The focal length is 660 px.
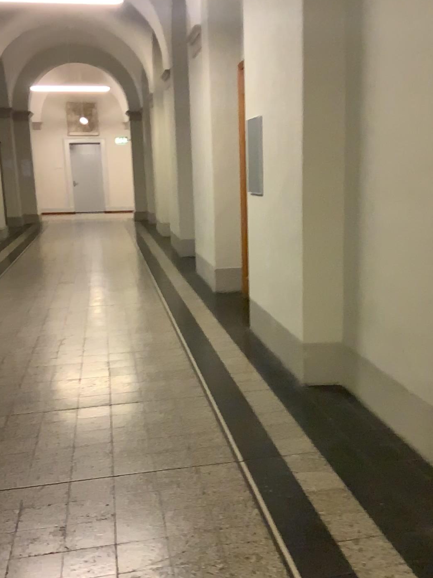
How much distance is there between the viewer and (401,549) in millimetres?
2457

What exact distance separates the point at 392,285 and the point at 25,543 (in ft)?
7.21

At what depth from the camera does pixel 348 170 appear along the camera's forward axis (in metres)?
4.19

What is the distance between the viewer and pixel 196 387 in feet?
14.2

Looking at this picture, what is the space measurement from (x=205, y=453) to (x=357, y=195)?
1.86 metres

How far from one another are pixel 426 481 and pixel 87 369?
2.64 meters

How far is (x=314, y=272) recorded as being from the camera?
167 inches

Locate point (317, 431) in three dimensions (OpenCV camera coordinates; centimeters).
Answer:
(56, 79, 360)

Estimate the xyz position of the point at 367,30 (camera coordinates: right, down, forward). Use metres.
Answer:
(0.85, -1.46, 3.74)

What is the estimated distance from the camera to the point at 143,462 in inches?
130

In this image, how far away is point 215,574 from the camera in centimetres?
236

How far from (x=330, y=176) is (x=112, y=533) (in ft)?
8.22

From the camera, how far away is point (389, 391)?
364 cm

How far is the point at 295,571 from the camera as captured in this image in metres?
2.36

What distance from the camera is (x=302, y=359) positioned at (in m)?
4.48

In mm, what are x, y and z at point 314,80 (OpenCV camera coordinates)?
(597, -1269, 4023)
